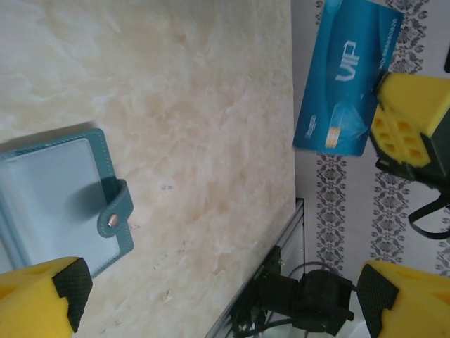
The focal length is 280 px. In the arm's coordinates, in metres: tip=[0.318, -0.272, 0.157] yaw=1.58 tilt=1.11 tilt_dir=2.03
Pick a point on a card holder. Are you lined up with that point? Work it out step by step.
Card holder: at (66, 207)
Going straight down, the gripper lands at: (26, 224)
Error right in the image ≈ 0.025 m
Error up in the image ≈ 0.006 m
Image right, in the arm's axes = (cos(yaw), sin(yaw)) = (cos(1.58), sin(1.58)) = (-0.009, 1.000)
Image up, in the arm's axes = (-sin(yaw), cos(yaw)) = (-1.000, -0.009)
Move = error right * image right + error up * image up = 0.025 * (-0.009, 1.000) + 0.006 * (-1.000, -0.009) = (-0.006, 0.025) m
New position = tip + move = (0.318, -0.272) + (-0.006, 0.025) = (0.312, -0.247) m
Distance to move = sqrt((-0.006)^2 + 0.025^2) = 0.026 m
Lined up (within 0.02 m)? 0.026 >= 0.02, so no
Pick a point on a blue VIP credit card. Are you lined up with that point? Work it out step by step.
Blue VIP credit card: at (358, 29)
Going straight down, the gripper lands at: (26, 224)
Error right in the image ≈ 0.090 m
Error up in the image ≈ 0.109 m
Image right, in the arm's axes = (cos(yaw), sin(yaw)) = (cos(1.58), sin(1.58)) = (-0.009, 1.000)
Image up, in the arm's axes = (-sin(yaw), cos(yaw)) = (-1.000, -0.009)
Move = error right * image right + error up * image up = 0.090 * (-0.009, 1.000) + 0.109 * (-1.000, -0.009) = (-0.110, 0.089) m
New position = tip + move = (0.318, -0.272) + (-0.110, 0.089) = (0.208, -0.183) m
Distance to move = sqrt((-0.110)^2 + 0.089^2) = 0.141 m
Lined up (within 0.02 m)? 0.141 >= 0.02, so no
